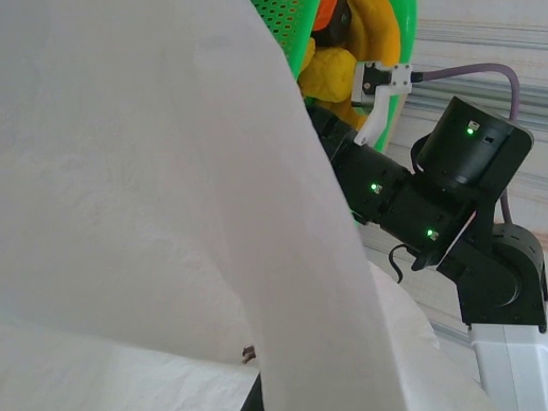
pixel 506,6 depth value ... 63.1cm
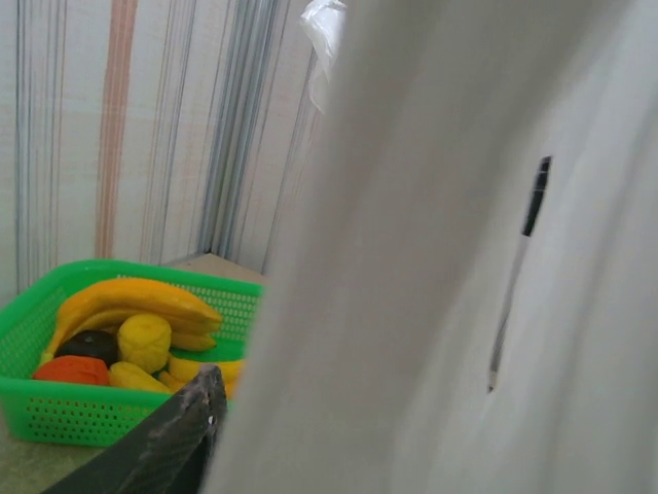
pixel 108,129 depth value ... 61.8cm
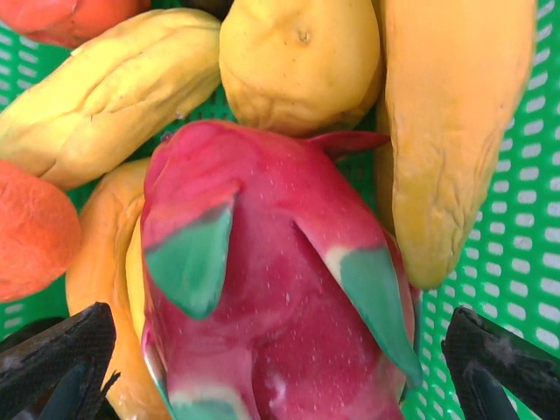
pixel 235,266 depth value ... 9.6cm
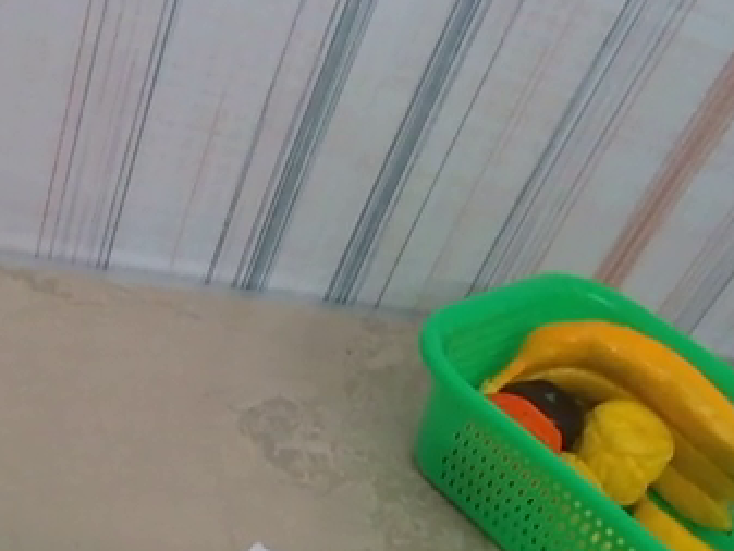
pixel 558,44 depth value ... 68.9cm
